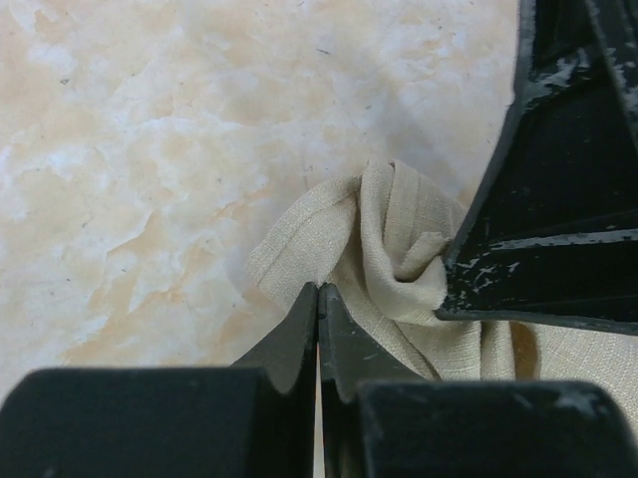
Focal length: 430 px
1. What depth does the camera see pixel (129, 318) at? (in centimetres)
18.0
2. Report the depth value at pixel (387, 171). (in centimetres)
17.2
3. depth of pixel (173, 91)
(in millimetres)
212
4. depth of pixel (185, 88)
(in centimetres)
21.3
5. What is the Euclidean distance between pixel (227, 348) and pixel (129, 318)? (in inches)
1.7
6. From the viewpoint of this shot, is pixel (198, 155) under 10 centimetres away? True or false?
False
